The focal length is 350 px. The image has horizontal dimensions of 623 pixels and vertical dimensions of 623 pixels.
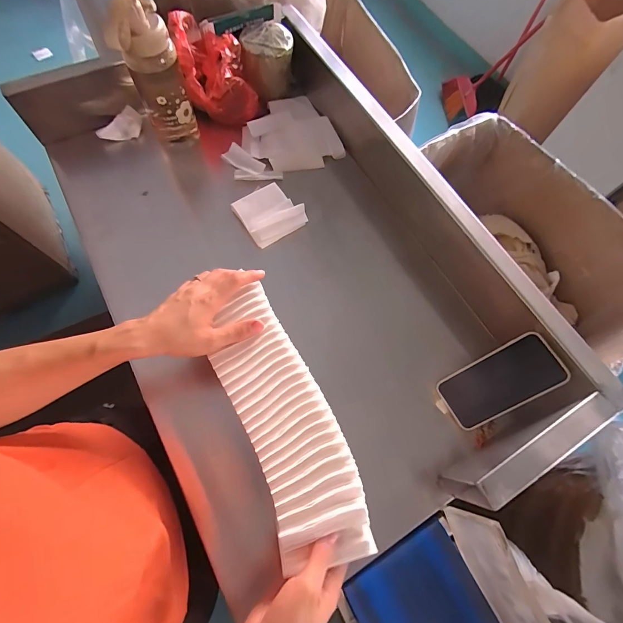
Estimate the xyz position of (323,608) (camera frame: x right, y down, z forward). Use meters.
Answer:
(0.011, 0.283, 0.343)

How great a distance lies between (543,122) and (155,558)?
6.599ft

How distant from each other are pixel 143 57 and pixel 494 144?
0.787m

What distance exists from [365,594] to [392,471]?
0.146 meters

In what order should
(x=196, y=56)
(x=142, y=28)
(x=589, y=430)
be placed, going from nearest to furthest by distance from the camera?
1. (x=589, y=430)
2. (x=142, y=28)
3. (x=196, y=56)

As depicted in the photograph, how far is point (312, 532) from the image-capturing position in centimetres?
36.7

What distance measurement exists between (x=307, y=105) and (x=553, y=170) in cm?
60.5

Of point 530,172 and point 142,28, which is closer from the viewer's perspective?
point 142,28

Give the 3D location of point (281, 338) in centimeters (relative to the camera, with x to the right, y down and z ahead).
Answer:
(-3.8, 3.2, 43.4)

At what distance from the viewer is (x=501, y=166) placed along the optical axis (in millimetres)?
873

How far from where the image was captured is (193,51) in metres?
0.594

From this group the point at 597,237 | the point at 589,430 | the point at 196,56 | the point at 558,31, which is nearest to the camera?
the point at 589,430

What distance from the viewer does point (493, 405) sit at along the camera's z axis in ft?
1.589

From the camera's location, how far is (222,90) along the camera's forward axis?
1.925ft

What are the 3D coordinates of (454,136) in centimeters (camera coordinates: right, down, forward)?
(33.8, -41.8, 81.4)

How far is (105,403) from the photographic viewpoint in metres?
0.508

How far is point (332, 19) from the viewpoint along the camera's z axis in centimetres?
120.4

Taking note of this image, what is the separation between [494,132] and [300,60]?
502mm

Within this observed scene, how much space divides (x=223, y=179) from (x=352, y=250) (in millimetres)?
269

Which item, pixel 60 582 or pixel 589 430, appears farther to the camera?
pixel 589 430

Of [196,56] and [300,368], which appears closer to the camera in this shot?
[300,368]

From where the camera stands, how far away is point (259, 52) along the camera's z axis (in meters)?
0.602

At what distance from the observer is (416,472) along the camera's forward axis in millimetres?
496
